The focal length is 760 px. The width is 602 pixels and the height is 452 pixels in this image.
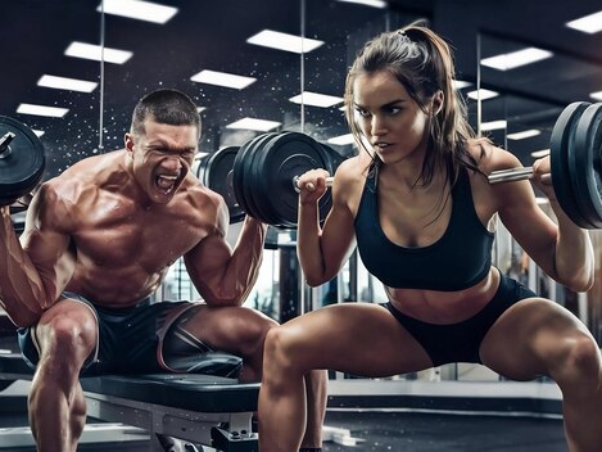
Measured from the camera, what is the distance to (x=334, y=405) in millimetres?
4949

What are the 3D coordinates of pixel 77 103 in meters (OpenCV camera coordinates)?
(-1.22, -0.67, 4.09)

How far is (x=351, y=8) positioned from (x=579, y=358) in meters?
3.86

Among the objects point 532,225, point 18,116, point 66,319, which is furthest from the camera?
point 18,116

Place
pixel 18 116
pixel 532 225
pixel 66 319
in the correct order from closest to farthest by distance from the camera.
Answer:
pixel 532 225, pixel 66 319, pixel 18 116

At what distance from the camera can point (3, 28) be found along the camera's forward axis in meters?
4.11

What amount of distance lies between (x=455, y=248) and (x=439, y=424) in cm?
308

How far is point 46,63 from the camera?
165 inches

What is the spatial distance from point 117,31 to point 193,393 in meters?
3.01

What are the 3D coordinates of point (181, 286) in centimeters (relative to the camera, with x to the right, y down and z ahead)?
(-66, 34, 415)

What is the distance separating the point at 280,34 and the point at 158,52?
0.77m

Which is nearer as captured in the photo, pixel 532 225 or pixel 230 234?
pixel 532 225

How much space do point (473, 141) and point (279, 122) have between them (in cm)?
323

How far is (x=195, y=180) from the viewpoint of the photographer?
2.33m

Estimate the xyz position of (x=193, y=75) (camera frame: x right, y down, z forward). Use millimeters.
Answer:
(-636, -889, 4441)

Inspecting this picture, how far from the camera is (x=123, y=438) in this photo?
11.5ft

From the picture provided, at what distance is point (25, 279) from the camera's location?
1883 mm

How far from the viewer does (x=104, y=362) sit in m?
2.09

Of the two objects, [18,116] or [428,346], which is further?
[18,116]

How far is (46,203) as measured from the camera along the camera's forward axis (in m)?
2.04

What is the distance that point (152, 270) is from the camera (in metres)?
2.21

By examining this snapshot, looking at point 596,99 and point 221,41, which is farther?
point 596,99

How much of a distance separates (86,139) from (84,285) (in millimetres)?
2030
